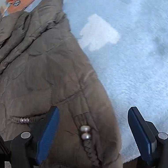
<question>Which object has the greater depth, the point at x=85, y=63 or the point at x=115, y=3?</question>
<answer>The point at x=115, y=3</answer>
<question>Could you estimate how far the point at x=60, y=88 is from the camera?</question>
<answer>About 199 millimeters</answer>
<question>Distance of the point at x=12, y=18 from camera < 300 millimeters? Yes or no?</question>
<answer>No</answer>
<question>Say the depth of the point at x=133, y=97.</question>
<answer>About 171 millimeters</answer>
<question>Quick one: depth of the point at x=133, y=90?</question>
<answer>About 173 millimeters</answer>
